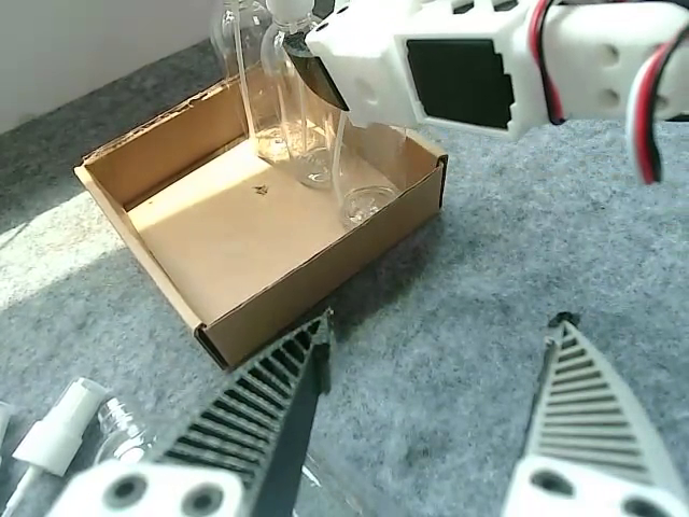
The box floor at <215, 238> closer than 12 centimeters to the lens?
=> no
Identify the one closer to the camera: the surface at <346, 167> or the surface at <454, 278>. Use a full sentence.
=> Weighing the surface at <346, 167> against the surface at <454, 278> for camera distance, the nearer is the surface at <454, 278>.
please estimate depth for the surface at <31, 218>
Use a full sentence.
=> From the viewpoint of this photo, the surface at <31, 218> is 32.7 centimeters away.
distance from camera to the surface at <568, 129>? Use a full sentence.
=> The camera sees the surface at <568, 129> at a depth of 30.6 centimeters.
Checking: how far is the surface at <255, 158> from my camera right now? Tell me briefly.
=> The camera depth at the surface at <255, 158> is 32.8 centimeters.
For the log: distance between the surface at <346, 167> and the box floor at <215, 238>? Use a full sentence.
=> In the real scene, the surface at <346, 167> and the box floor at <215, 238> are separated by 9.3 centimeters, point to point.
